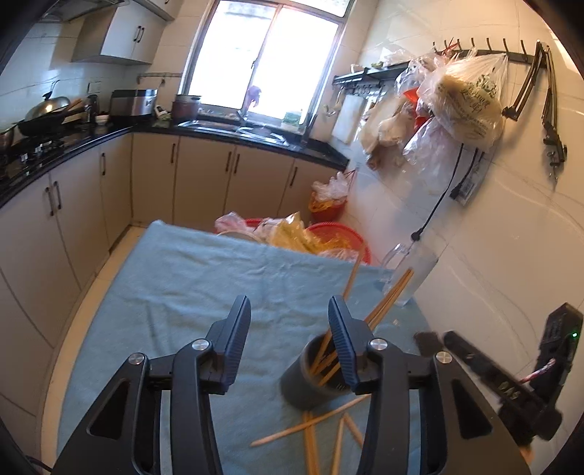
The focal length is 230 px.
the spot at (314,118) camera range: 159 centimeters
nearest to cam (the spot at (276,403)|the spot at (134,199)): The spot at (276,403)
sensor-to-spot at (410,206) distance: 77 centimeters
